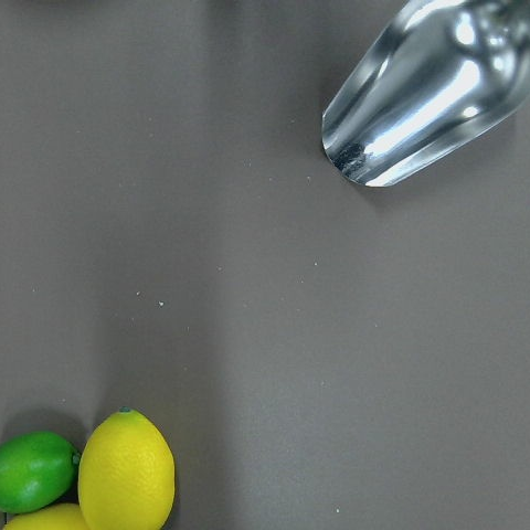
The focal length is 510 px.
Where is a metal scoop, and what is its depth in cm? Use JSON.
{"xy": [454, 65], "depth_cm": 33.6}
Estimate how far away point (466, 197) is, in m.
0.364
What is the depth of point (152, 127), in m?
0.387
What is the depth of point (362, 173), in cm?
36.0
